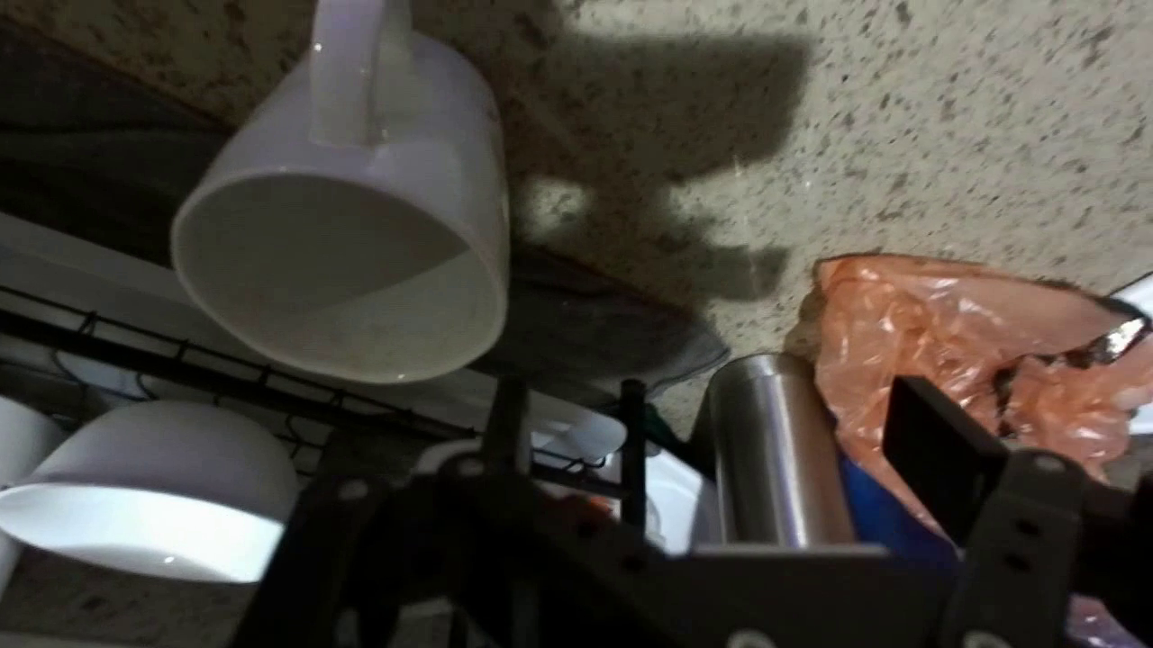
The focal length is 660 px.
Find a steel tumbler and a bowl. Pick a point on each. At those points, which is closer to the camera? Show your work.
Steel tumbler: at (779, 441), depth ≈ 38.7 cm
Bowl: at (154, 486), depth ≈ 30.0 cm
Comparison: 30.0 < 38.7
Answer: bowl
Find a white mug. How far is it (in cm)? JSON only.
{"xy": [405, 135], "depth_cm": 20.1}
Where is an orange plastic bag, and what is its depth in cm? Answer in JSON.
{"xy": [955, 307], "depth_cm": 34.5}
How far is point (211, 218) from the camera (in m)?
0.201
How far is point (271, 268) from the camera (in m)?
0.242
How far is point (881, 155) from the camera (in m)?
0.292
